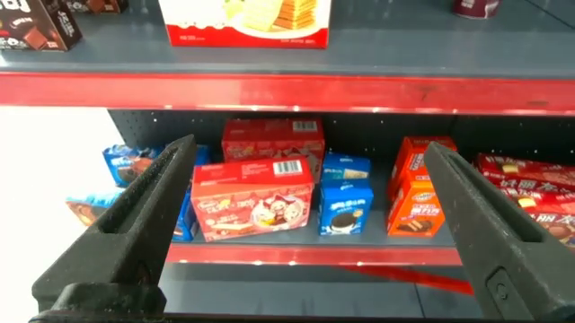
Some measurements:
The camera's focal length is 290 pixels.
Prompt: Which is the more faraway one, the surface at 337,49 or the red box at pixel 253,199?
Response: red box at pixel 253,199

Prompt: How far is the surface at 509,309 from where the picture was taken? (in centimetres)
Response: 7.6

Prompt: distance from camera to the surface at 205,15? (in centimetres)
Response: 34.7

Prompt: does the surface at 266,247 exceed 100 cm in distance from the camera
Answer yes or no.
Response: no

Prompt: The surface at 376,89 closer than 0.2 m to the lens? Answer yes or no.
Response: no

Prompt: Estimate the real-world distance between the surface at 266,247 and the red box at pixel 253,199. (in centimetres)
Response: 13.3

